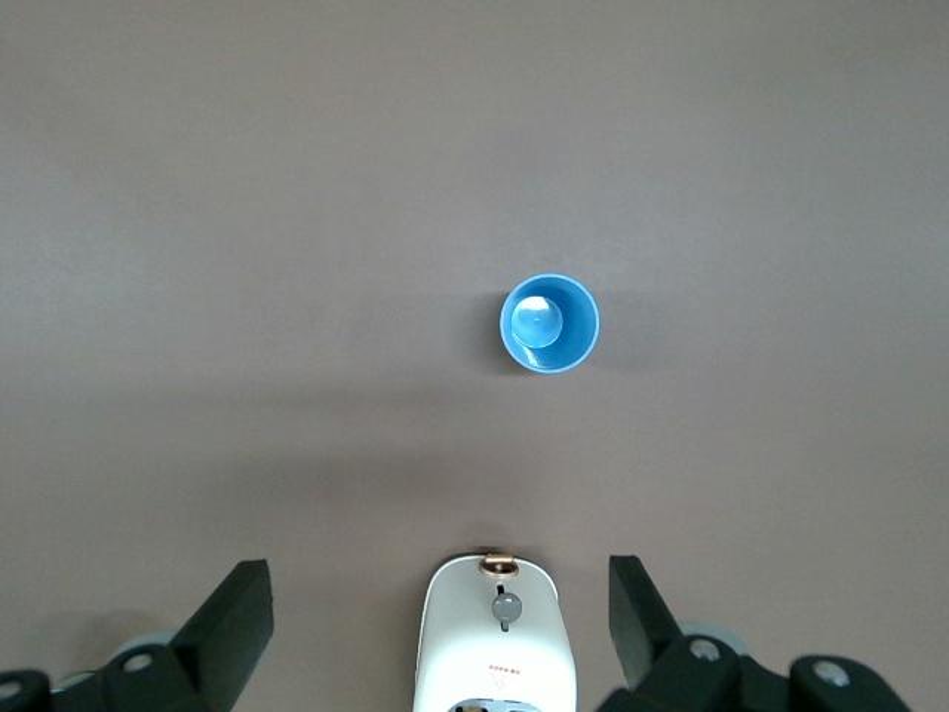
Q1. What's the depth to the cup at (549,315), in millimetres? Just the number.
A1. 570

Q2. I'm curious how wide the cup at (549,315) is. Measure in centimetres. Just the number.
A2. 9.3

